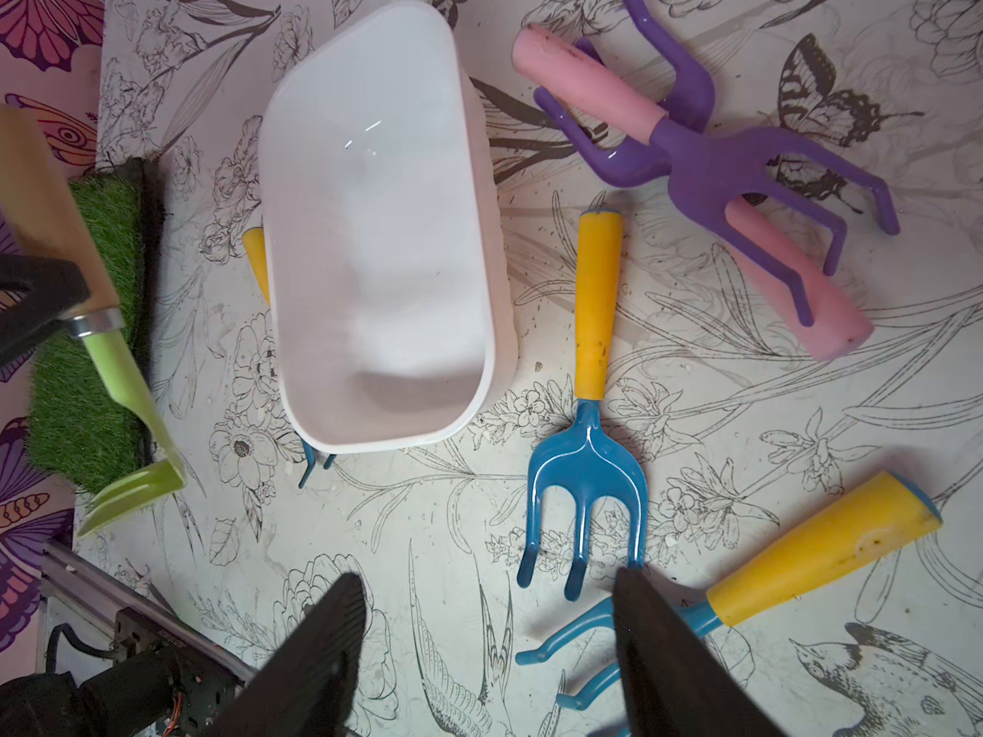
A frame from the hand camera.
> tool tip to the storage box at (376,256), in tool frame
left 0.091 m; up 0.011 m; forward 0.262 m
